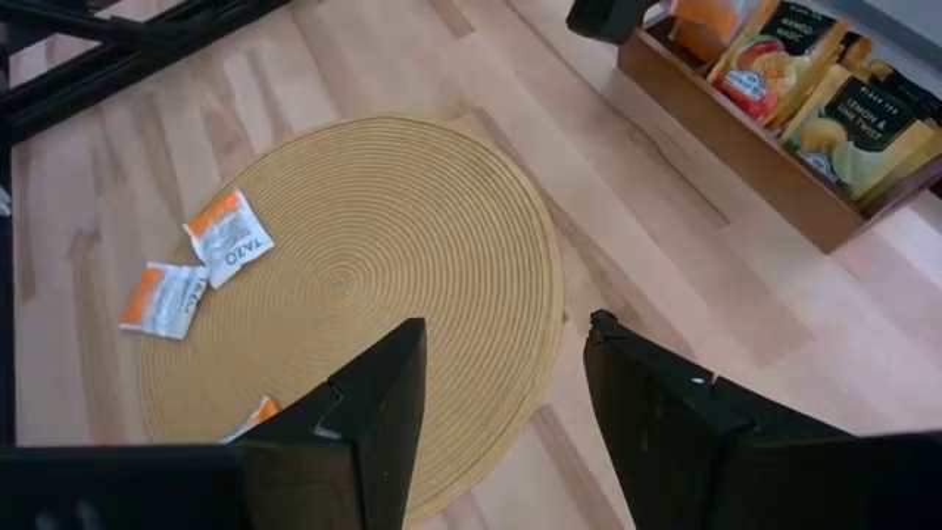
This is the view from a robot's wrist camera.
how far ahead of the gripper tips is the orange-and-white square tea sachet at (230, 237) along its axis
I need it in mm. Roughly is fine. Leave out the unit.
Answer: 322
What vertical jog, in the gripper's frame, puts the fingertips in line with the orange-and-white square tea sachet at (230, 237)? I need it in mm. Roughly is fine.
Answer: down 78
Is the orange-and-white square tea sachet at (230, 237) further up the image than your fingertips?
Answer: yes
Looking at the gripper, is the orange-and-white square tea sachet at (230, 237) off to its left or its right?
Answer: left
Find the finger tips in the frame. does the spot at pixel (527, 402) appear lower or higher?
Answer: lower
